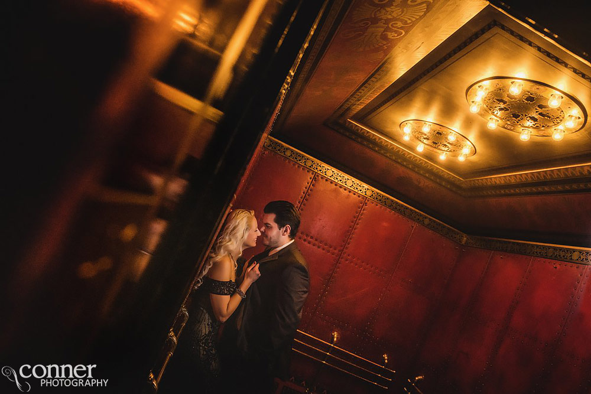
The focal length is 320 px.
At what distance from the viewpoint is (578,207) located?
169 inches

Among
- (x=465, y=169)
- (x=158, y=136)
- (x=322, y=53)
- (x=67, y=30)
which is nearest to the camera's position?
(x=67, y=30)

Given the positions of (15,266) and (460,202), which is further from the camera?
(460,202)

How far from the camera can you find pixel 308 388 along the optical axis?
5.55 meters

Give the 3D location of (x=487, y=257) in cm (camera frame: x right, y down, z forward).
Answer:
(379, 119, 639)

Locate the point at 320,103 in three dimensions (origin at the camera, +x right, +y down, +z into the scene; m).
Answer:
(0.34, -1.29, 4.43)

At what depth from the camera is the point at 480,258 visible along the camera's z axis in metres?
6.52

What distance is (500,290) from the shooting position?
19.2 feet

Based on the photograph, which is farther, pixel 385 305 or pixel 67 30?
pixel 385 305

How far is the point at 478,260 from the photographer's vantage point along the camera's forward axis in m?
6.53

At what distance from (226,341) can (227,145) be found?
295cm

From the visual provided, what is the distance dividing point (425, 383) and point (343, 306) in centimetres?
220

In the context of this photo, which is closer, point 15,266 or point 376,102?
point 15,266

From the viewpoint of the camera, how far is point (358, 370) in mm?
6172

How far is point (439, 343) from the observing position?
6391 mm

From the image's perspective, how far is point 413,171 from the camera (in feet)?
19.5

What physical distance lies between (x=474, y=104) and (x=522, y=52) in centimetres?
83

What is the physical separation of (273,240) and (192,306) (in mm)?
1198

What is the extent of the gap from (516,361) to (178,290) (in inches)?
242

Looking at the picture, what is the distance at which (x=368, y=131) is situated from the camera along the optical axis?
16.9ft

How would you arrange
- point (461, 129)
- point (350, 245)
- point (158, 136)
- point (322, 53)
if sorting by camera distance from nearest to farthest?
point (158, 136), point (322, 53), point (461, 129), point (350, 245)

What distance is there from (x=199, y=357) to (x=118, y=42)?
278 cm

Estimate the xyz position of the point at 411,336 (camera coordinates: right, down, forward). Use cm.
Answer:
(236, 284, 658)
